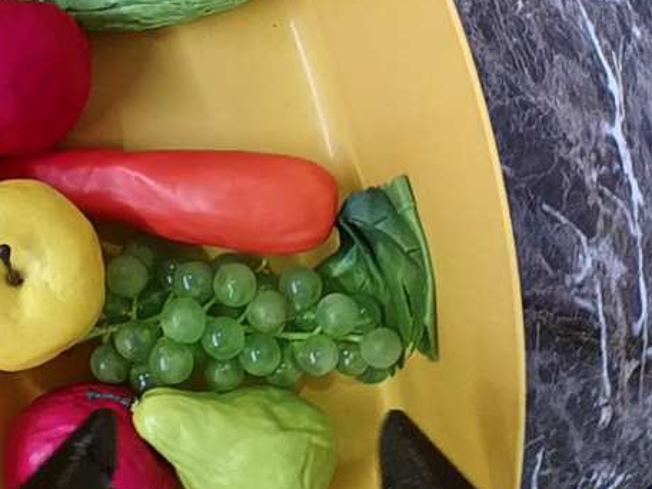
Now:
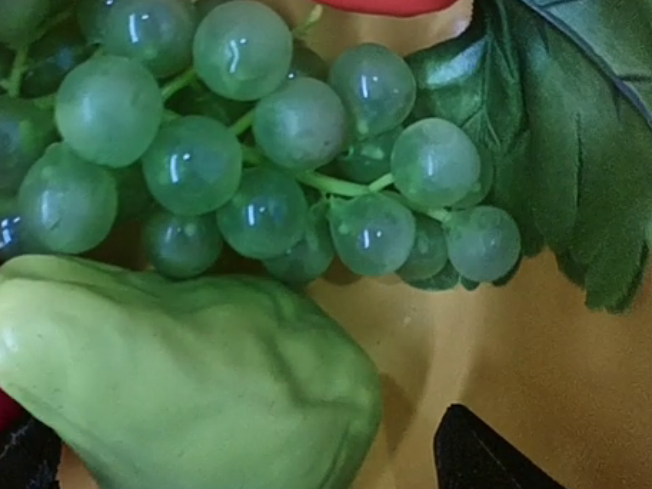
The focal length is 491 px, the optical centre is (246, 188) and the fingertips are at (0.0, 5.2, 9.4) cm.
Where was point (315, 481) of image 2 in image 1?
[297, 467]
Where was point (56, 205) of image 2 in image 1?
[168, 362]
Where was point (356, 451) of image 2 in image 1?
[318, 453]
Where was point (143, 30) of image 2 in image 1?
[190, 283]
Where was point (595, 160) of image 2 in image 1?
[411, 292]
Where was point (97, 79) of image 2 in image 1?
[177, 309]
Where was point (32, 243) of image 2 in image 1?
[157, 381]
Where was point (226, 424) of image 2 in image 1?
[249, 441]
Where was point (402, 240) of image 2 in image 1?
[328, 354]
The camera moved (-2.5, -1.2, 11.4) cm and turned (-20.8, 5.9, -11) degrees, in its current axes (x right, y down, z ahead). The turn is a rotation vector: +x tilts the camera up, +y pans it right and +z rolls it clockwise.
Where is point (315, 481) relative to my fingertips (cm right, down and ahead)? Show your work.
In image 1: (297, 467)
Lens distortion: too large to triangulate
Estimated depth ≈ 7.8 cm
Right of the camera ≈ 1.3 cm
Down from the camera ≈ 5.4 cm
From the fingertips = (right, down, depth) - fingertips = (1.3, 5.4, 7.8) - (0.0, 5.2, 9.4) = (1.3, 0.2, -1.6) cm
If I closed now, would that point be between the fingertips? yes
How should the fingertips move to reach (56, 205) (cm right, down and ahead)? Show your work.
In image 1: (168, 362)
Lens distortion: small
With the camera's turn undone = (168, 362) rotated by (20.8, -5.9, 11) degrees = (106, 158)
Shift in x = 106 - 56 = 50 px
Pixels from centre = 106 - 246 = -140 px
Depth = (focal length * move right - pixels from centre * move ahead) / shift = (491 * (-2.5) - (-140) * 11.4) / 50 = (-1227.5 - (-1596)) / 50 = 368.5 / 50 = 7.4 cm
Right of the camera = (x - centre x) * depth / focal length = (56 - 246) * 7.4 / 491 = -2.9 cm
Down from the camera = (y - centre y) * depth / focal length = (205 - 188) * 7.4 / 491 = 0.3 cm
From the fingertips = (right, down, depth) - fingertips = (-2.9, 0.3, 7.4) - (0.0, 5.2, 9.4) = (-2.9, -4.9, -2.0) cm
If I closed now, would that point be between the fingertips? no
